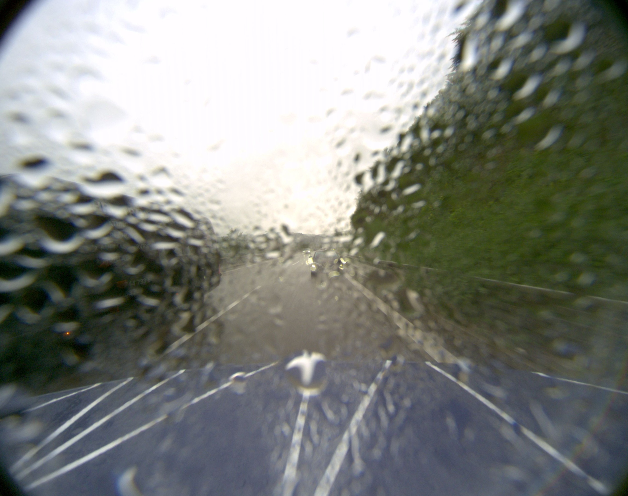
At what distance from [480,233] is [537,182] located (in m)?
2.32

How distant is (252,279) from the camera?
12.3 meters

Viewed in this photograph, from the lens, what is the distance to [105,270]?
324 cm

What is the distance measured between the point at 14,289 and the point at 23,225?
0.68 meters

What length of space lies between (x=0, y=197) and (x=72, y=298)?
125 cm

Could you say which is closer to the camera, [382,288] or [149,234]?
[149,234]

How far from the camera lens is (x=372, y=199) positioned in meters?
47.4

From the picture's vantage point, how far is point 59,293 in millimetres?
2654

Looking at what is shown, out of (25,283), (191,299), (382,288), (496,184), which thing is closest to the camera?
(25,283)

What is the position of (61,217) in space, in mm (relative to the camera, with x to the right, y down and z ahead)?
(-3128, -400, 2715)

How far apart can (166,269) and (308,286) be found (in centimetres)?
582

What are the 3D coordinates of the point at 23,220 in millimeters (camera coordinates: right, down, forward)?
(-3226, -326, 2439)

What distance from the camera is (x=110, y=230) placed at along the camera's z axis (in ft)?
11.3

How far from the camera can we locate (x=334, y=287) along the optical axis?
357 inches

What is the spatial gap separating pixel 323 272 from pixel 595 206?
10.4 m

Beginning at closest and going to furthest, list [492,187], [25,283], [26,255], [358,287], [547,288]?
[25,283] < [26,255] < [547,288] < [358,287] < [492,187]

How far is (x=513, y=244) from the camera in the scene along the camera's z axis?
190 inches

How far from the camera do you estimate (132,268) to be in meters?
3.75

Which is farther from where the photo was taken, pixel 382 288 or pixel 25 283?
pixel 382 288

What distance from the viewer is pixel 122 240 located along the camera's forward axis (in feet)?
11.9

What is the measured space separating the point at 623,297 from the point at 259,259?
29134mm

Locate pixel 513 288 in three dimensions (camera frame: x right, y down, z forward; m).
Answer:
(3.90, 0.74, 4.34)

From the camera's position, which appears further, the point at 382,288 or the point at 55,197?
the point at 382,288
